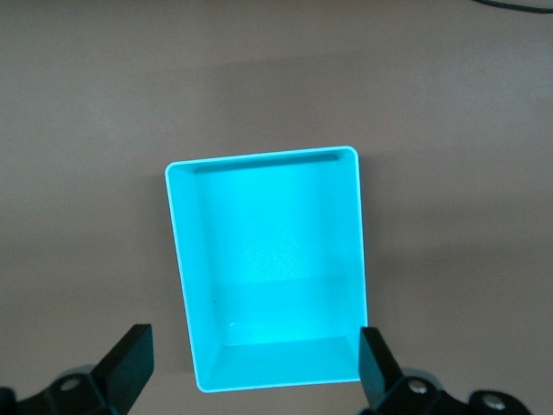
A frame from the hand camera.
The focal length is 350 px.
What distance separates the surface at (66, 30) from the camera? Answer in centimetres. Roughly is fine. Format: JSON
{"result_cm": 50}

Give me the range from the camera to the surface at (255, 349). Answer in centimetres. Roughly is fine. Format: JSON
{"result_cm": 55}

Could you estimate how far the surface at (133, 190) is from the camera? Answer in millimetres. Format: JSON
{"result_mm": 527}

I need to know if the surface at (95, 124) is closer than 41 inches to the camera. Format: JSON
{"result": true}

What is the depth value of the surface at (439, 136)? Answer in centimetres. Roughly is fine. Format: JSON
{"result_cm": 50}

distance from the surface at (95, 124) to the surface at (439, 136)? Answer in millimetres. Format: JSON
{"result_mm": 499}

